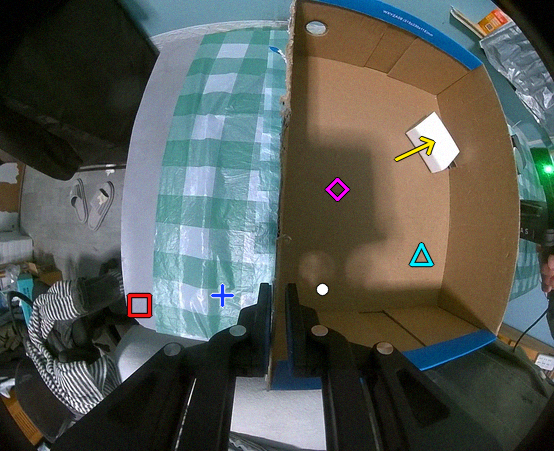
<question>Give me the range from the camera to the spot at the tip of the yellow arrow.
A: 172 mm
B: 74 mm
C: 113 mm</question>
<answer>A: 172 mm</answer>
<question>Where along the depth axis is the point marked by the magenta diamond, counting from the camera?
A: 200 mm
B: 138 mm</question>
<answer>A: 200 mm</answer>
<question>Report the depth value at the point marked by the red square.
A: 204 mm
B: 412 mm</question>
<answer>A: 204 mm</answer>
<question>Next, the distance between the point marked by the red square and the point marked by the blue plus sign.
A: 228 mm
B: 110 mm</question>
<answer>B: 110 mm</answer>
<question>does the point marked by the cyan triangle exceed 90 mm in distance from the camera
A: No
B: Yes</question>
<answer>B: Yes</answer>
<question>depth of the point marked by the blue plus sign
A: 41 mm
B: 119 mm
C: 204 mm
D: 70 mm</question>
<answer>C: 204 mm</answer>
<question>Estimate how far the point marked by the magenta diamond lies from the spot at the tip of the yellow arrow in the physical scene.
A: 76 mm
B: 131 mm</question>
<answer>B: 131 mm</answer>
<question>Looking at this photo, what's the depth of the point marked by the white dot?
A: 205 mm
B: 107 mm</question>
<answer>A: 205 mm</answer>
